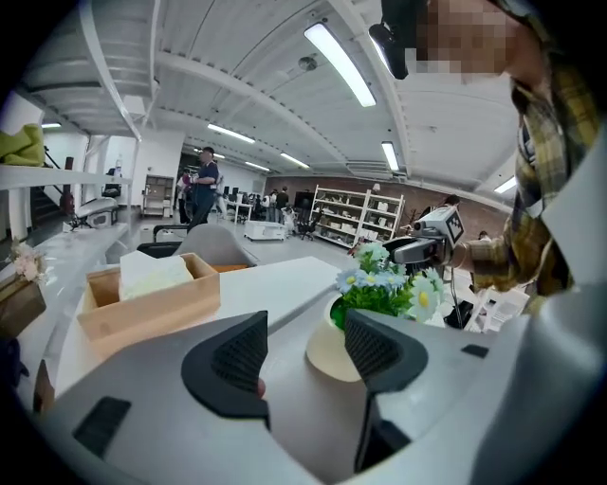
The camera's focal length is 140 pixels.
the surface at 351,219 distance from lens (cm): 450
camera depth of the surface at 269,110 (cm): 214
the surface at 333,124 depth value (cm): 255
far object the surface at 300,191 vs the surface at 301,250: surface at 300,191
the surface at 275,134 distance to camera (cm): 337
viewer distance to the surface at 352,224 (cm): 456
